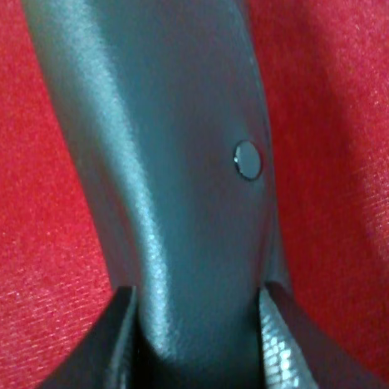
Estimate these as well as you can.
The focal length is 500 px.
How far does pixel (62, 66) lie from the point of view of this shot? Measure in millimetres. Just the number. 112
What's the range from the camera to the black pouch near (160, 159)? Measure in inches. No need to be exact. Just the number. 4
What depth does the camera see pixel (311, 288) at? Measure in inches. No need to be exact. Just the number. 8
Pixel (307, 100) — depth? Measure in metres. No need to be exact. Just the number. 0.21
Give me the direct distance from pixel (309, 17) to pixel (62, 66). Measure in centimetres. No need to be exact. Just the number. 13
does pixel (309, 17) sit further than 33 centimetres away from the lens No
